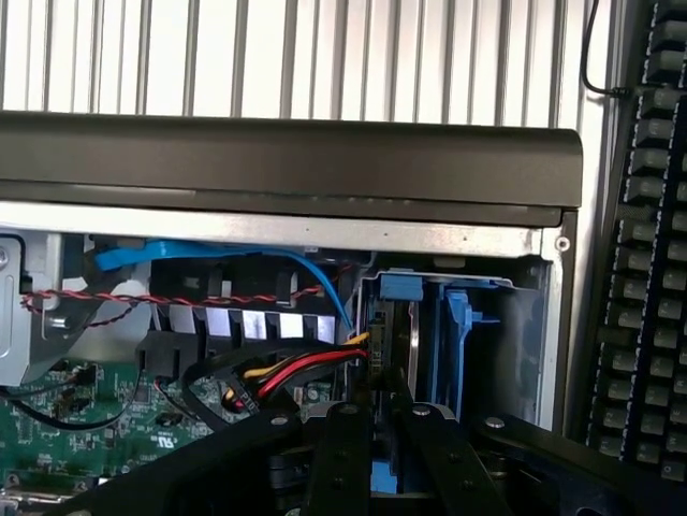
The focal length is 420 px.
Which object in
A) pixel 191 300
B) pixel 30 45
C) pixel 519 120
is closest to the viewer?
pixel 191 300

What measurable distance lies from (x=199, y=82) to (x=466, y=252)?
0.922ft

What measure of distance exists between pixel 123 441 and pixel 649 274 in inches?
15.34

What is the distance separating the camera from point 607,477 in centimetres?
8.0

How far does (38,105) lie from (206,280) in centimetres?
25.2

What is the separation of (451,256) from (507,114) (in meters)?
0.213

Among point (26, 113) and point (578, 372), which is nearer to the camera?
point (26, 113)

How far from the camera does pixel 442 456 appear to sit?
0.086 m

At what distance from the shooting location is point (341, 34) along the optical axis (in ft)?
1.066

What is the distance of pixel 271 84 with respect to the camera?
0.330 metres

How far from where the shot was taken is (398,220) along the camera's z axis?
0.151 m

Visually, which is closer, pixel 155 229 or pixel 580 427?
pixel 155 229

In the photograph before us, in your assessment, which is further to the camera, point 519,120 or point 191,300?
point 519,120

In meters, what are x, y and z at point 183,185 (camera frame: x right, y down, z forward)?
(-0.058, -0.028, 0.153)

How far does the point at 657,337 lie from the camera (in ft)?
0.882

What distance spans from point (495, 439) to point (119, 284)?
196mm

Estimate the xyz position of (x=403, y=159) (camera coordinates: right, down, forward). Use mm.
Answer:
(21, -36, 147)

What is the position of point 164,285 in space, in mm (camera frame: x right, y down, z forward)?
(-96, 12, 227)

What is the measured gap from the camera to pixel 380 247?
149mm

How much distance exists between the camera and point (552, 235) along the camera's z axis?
145 mm

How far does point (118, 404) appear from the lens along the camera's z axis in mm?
317

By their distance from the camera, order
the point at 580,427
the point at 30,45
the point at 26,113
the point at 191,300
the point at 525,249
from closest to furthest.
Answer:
the point at 525,249 < the point at 26,113 < the point at 191,300 < the point at 580,427 < the point at 30,45

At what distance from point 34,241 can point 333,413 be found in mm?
218
